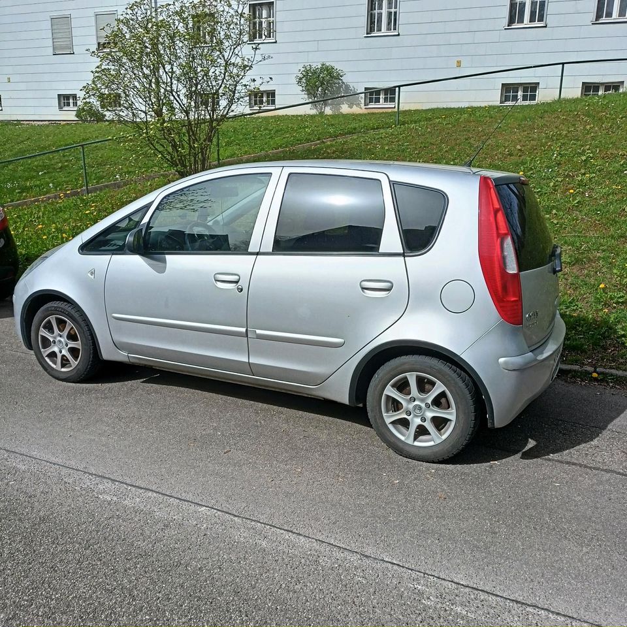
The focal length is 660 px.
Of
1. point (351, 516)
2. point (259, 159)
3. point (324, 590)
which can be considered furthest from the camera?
point (259, 159)

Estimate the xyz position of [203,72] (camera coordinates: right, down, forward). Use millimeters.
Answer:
(-1620, -3552, 9656)

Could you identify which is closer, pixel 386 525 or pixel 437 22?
pixel 386 525

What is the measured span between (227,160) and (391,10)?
1112 cm

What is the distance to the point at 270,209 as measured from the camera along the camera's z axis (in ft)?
13.9

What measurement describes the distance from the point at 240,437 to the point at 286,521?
39.4 inches

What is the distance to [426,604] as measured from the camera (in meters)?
2.71

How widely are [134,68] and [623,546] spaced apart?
9.07 m

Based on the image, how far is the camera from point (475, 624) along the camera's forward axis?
103 inches

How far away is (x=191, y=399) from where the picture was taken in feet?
15.9

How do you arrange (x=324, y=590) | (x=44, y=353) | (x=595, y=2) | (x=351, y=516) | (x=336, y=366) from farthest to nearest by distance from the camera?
(x=595, y=2)
(x=44, y=353)
(x=336, y=366)
(x=351, y=516)
(x=324, y=590)

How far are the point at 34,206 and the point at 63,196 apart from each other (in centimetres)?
89

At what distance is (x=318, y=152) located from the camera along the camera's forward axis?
529 inches

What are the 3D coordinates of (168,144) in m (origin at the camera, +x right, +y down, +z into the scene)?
(-2.28, -2.66, 10.32)

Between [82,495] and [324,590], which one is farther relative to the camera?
[82,495]

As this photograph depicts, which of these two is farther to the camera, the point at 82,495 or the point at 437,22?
the point at 437,22

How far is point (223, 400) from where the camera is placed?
15.8 ft

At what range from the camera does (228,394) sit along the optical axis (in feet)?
16.1

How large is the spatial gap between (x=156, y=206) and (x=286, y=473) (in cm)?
216

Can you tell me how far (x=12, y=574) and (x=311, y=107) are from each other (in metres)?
21.4

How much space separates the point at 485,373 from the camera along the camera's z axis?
142 inches

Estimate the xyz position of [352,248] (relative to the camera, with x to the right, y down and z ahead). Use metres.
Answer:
(0.23, -0.39, 3.94)

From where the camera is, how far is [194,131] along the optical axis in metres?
10.2
